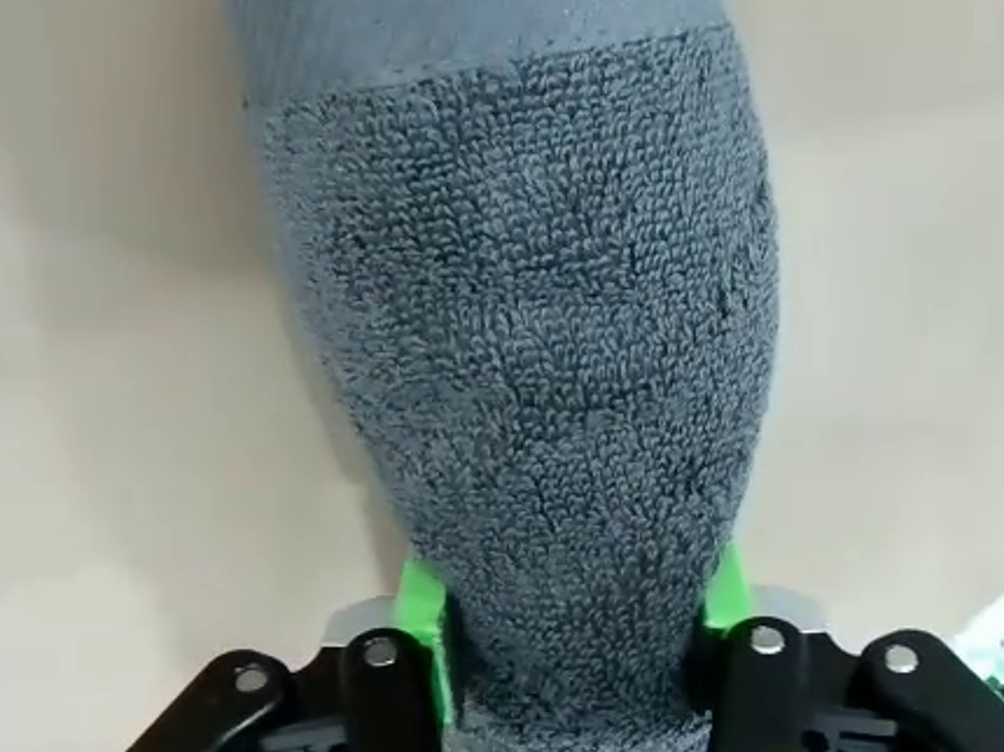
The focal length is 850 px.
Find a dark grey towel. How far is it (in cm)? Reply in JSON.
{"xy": [517, 372], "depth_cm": 10.6}
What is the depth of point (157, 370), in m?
0.147
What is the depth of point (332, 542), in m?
0.171
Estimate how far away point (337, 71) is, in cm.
9.6
